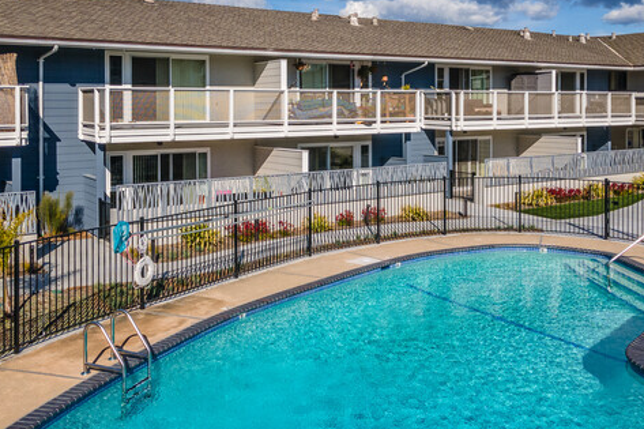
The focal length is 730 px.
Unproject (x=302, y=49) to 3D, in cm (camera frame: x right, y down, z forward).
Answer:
(-68, -583, 2579)

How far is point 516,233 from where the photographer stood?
23127mm

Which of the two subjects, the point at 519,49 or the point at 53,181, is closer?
the point at 53,181

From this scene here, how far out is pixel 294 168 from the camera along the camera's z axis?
24045 millimetres

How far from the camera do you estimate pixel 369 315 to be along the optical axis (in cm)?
1552

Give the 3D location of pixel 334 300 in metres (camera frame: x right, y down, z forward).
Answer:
(0.27, 1.92, 16.36)

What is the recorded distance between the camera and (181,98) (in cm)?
2181

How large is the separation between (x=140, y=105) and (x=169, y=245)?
13.8ft

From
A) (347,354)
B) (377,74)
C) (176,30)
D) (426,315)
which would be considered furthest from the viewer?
(377,74)

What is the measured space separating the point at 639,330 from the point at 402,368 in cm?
518

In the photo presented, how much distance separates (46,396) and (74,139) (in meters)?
13.5

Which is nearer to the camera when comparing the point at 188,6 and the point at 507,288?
the point at 507,288

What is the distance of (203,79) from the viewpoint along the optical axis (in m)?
24.8

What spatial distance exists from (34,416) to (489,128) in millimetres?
22547

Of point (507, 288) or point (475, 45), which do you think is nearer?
point (507, 288)

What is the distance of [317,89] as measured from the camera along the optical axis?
26756 millimetres

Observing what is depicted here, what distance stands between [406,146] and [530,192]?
17.1ft

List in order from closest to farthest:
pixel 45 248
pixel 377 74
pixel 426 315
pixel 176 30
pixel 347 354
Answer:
pixel 347 354 → pixel 426 315 → pixel 45 248 → pixel 176 30 → pixel 377 74

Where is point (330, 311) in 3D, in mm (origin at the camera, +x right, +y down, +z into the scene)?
(174, 2071, 15648)

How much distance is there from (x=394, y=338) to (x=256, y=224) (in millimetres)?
7963

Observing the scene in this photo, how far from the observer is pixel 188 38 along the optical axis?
23.7 metres

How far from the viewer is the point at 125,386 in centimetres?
1103

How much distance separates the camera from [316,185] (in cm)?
2440
